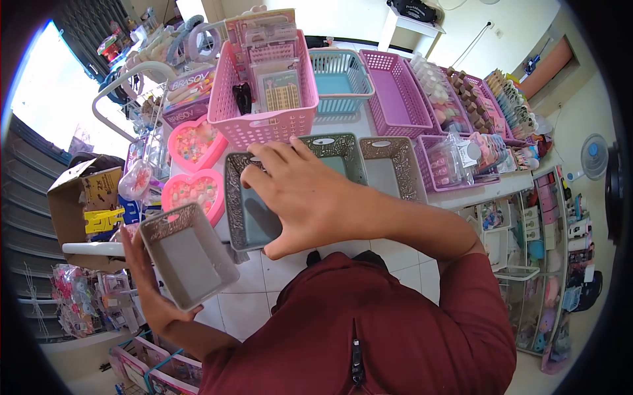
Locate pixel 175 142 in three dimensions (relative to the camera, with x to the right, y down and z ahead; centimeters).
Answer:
(-30.9, -11.5, 37.4)

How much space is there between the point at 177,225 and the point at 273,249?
0.632 feet

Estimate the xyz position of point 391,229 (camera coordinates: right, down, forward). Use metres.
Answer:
(0.080, 0.037, 0.193)

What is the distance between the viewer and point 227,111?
35.9cm

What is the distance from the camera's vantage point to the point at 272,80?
0.363 m

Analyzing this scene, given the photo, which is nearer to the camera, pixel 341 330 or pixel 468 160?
pixel 341 330

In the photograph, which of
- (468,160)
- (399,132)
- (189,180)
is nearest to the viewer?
(468,160)

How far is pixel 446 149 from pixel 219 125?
1.378 feet

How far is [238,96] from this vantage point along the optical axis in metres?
0.400

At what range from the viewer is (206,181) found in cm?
36.3

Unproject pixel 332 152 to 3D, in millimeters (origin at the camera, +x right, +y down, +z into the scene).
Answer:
(40, -79, 385)

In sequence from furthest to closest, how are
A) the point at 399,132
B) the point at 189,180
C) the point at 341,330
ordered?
the point at 399,132 → the point at 189,180 → the point at 341,330

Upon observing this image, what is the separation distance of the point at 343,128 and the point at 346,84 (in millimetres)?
132

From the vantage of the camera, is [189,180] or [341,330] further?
[189,180]

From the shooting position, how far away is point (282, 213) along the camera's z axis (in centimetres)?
20.2

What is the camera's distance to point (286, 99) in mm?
382

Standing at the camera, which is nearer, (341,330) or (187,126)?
(341,330)

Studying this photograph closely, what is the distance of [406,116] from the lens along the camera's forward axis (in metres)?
0.440

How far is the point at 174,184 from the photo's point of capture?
0.352 meters

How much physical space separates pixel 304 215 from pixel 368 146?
0.742 feet

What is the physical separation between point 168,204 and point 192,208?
12.1 centimetres

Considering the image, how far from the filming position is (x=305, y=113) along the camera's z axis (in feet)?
0.997

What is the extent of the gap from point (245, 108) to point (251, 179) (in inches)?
10.78
